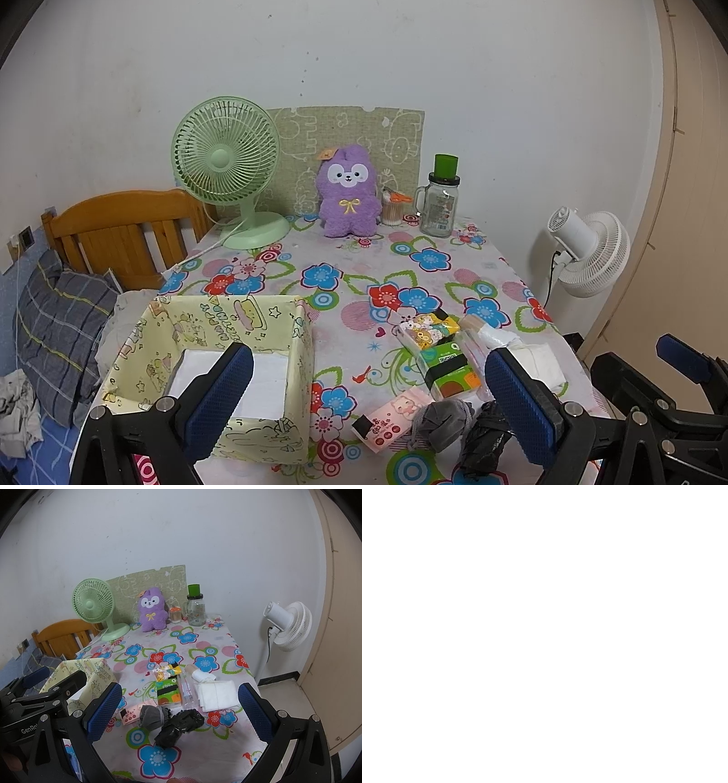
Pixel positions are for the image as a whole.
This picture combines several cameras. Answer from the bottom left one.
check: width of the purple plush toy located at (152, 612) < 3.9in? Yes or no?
No.

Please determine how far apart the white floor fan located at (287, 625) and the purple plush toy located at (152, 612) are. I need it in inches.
26.4in.

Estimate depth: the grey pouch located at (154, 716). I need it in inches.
9.5in.

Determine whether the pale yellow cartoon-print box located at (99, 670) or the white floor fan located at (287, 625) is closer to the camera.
The pale yellow cartoon-print box.

